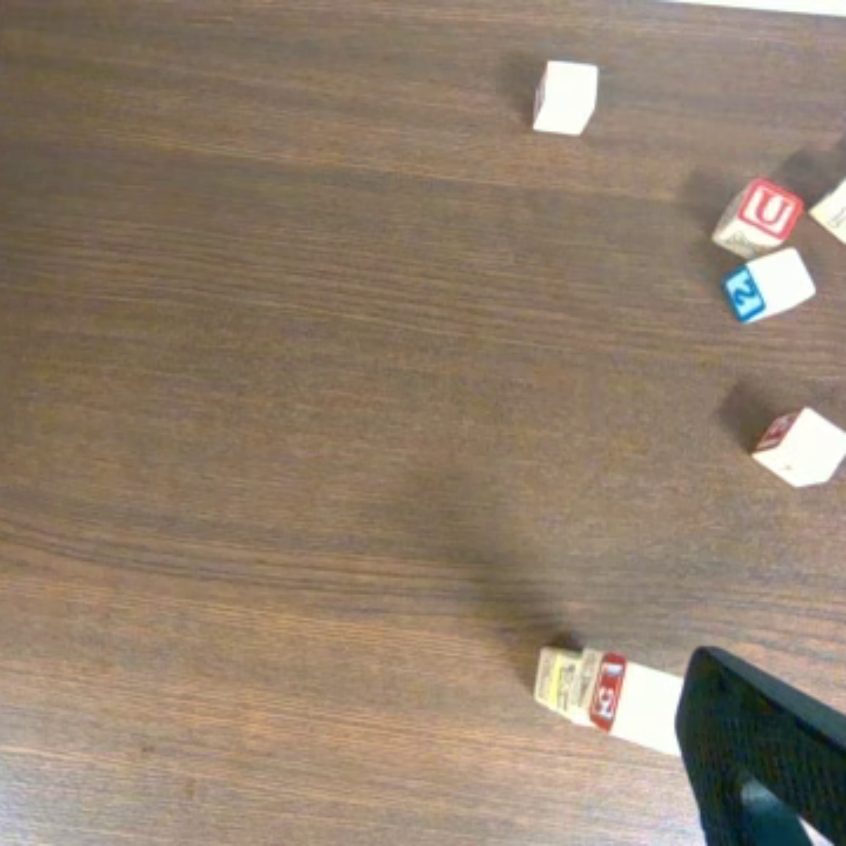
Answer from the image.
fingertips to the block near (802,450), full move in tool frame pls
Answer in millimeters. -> 270 millimeters to the right, 124 millimeters down, 298 millimeters forward.
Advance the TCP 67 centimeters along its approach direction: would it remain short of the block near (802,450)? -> No.
